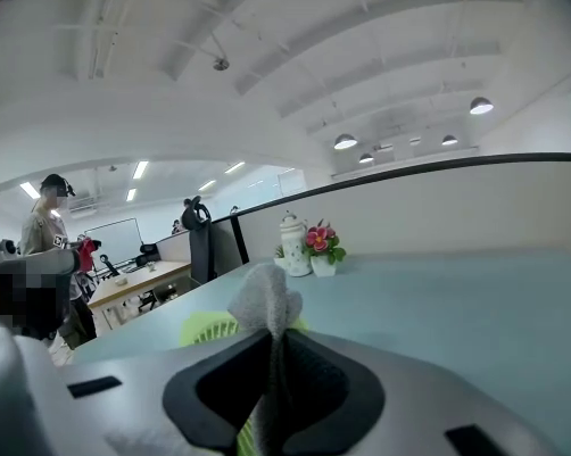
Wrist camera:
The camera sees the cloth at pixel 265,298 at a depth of 0.103m.
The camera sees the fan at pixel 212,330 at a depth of 0.131m.
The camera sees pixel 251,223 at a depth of 0.818m.
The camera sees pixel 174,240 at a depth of 1.449m.
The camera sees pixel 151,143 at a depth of 1.797m.
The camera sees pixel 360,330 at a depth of 0.222m.
